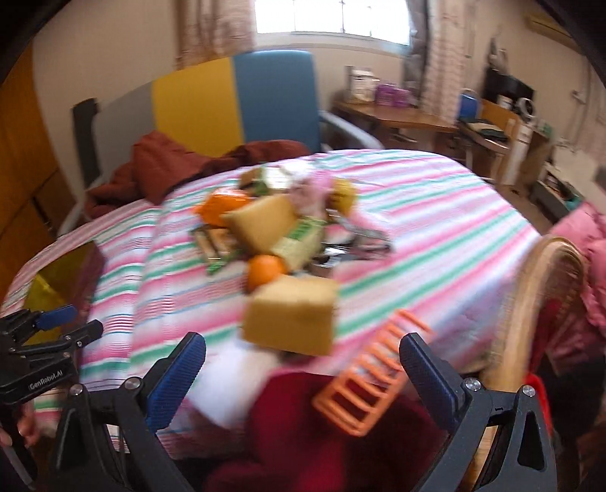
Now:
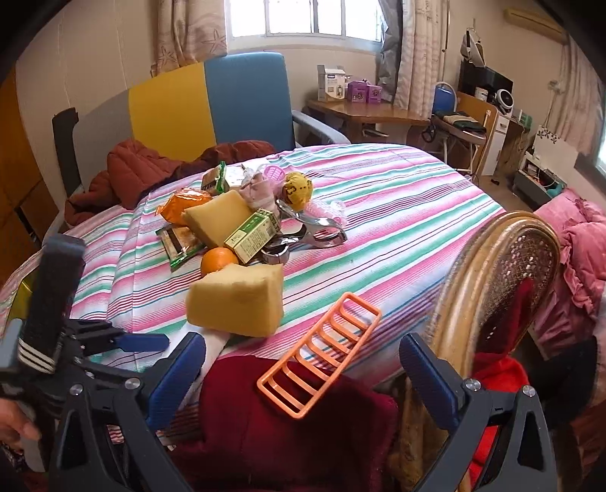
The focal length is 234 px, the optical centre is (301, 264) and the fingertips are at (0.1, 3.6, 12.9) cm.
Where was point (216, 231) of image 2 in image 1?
[261, 237]
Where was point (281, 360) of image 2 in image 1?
[337, 378]
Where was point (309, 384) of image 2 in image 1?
[364, 401]
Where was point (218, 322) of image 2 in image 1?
[277, 341]
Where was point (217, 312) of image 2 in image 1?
[278, 331]
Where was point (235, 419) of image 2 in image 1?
[287, 436]
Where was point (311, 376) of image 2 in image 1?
[364, 392]
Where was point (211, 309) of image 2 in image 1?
[271, 327]
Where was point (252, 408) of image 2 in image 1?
[306, 425]
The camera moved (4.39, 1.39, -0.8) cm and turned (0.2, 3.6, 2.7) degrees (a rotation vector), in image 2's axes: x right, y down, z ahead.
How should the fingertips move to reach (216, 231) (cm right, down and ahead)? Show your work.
Same point in image 1: (261, 237)
Lens distortion: too large to triangulate
Estimated depth ≈ 29.1 cm
Right of the camera ≈ -11.2 cm
Down from the camera ≈ -4.3 cm
Offset = (right, down, depth) − fingertips = (-11.2, -4.3, 29.1) − (0.1, 3.6, 12.9) = (-11.3, -7.9, 16.2) cm
Would the fingertips close on that exact spot? no
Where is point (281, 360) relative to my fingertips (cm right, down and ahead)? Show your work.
Same point in image 1: (337, 378)
Lens distortion: too large to triangulate
Estimated depth ≈ 19.7 cm
Right of the camera ≈ -1.9 cm
Down from the camera ≈ 8.7 cm
Offset = (right, down, depth) − fingertips = (-1.9, 8.7, 19.7) − (0.1, 3.6, 12.9) = (-2.0, 5.1, 6.8) cm
Would the fingertips close on that exact spot? no
